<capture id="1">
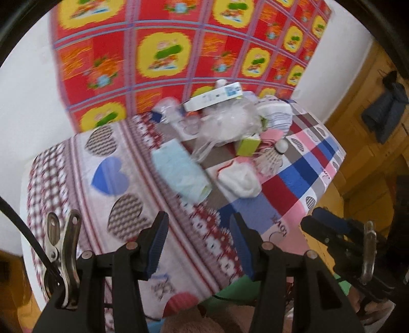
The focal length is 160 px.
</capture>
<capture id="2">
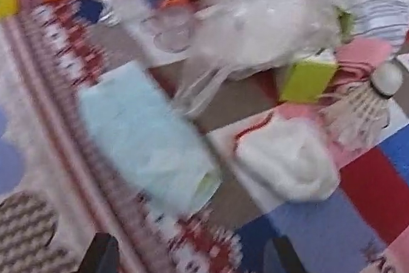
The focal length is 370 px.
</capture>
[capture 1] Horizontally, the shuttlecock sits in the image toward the right.
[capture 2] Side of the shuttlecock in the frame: right.
